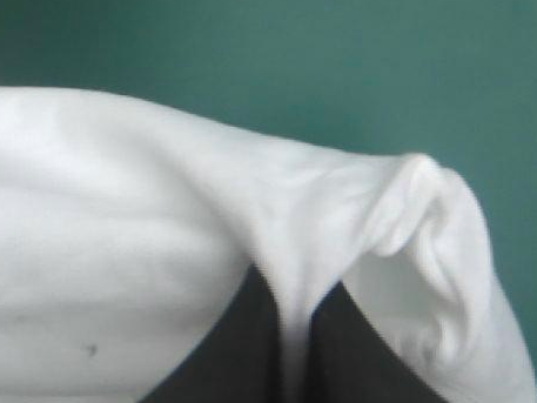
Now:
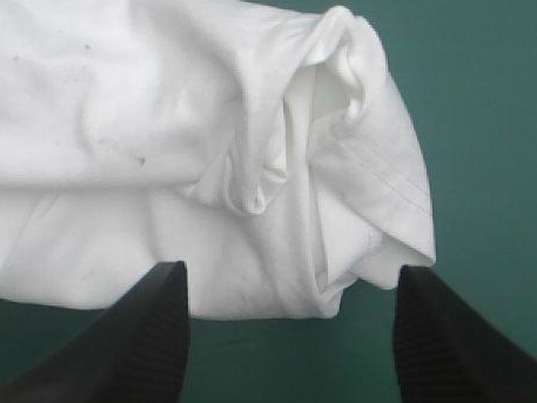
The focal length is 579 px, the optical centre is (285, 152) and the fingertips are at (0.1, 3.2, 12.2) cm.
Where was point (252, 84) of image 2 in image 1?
[283, 281]
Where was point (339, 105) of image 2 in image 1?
[407, 308]
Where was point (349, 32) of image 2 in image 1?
[438, 201]
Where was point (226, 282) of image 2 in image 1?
out of view
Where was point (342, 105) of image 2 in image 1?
[417, 313]
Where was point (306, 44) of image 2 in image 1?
[372, 220]
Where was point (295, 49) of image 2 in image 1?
[354, 229]
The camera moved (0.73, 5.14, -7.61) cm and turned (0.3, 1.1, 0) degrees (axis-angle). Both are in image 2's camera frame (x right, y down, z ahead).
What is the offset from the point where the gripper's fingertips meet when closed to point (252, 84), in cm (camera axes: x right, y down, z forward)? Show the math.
Same point in image 1: (283, 281)
Lens distortion: small
With the camera's turn undone = (283, 281) rotated by (-0.3, -1.1, 0) degrees = (272, 284)
Disparity in y = 284 - 84 = 200 px
Pixels from centre = 284 - 152 = 132 px
Depth = (focal length * move down - pixels from centre * move ahead) / disparity = (579 * 5.14 - 132 * (-7.61)) / 200 = (2976.06 - (-1004.52)) / 200 = 3980.58 / 200 = 19.9 cm
Right of the camera = (x - centre x) * depth / focal length = (252 - 285) * 19.9 / 579 = -1.1 cm
Down from the camera = (y - centre y) * depth / focal length = (84 - 152) * 19.9 / 579 = -2.3 cm
Offset = (right, down, depth) - fingertips = (-1.1, -2.3, 19.9) - (0.1, 3.2, 12.2) = (-1.2, -5.5, 7.7) cm
Is that point where the fingertips would close? no
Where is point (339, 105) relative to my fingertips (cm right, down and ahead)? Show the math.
Same point in image 1: (407, 308)
Lens distortion: small
With the camera's turn undone = (407, 308) rotated by (-0.3, -1.1, 0) degrees = (396, 311)
Disparity in y = 311 - 105 = 206 px
Pixels from centre = 311 - 152 = 159 px
Depth = (focal length * move down - pixels from centre * move ahead) / disparity = (579 * 5.14 - 159 * (-7.61)) / 206 = (2976.06 - (-1209.99)) / 206 = 4186.05 / 206 = 20.3 cm
Right of the camera = (x - centre x) * depth / focal length = (339 - 285) * 20.3 / 579 = 1.9 cm
Down from the camera = (y - centre y) * depth / focal length = (105 - 152) * 20.3 / 579 = -1.6 cm
Offset = (right, down, depth) - fingertips = (1.9, -1.6, 20.3) - (0.1, 3.2, 12.2) = (1.8, -4.8, 8.1) cm
Is that point where the fingertips would close? no
